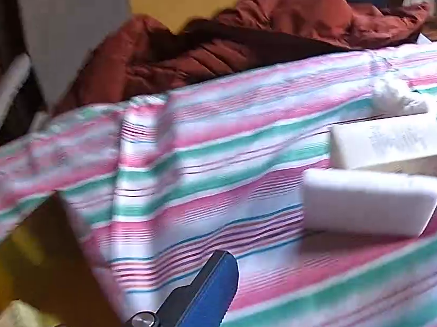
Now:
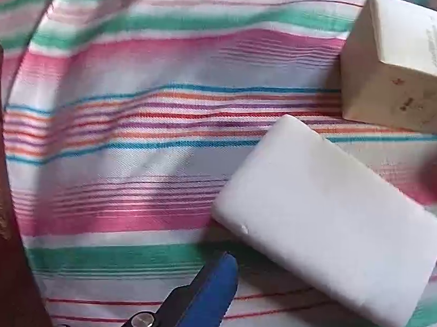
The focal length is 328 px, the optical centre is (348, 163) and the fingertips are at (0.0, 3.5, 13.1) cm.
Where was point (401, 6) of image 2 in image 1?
[350, 127]
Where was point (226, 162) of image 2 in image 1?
[283, 255]
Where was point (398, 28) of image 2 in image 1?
[351, 145]
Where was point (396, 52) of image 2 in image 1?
[353, 160]
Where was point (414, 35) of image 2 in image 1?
[362, 144]
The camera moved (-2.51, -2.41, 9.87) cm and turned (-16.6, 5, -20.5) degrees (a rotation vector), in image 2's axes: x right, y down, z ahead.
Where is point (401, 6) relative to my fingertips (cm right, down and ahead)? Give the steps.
Match in image 1: (350, 127)
Lens distortion: too large to triangulate
Estimated depth ≈ 15.7 cm
Right of the camera ≈ 2.8 cm
Down from the camera ≈ -8.3 cm
Offset = (right, down, depth) - fingertips = (2.8, -8.3, 15.7) - (0.0, 3.5, 13.1) = (2.8, -11.8, 2.6) cm
Would closing now pinch that exact spot? no
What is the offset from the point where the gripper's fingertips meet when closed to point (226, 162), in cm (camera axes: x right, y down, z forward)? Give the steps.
Match in image 1: (283, 255)
Lens distortion: too large to triangulate
Estimated depth ≈ 14.9 cm
Right of the camera ≈ -5.8 cm
Down from the camera ≈ 0.0 cm
Offset = (right, down, depth) - fingertips = (-5.8, 0.0, 14.9) - (0.0, 3.5, 13.1) = (-5.8, -3.5, 1.8) cm
Would closing now pinch that exact spot? no
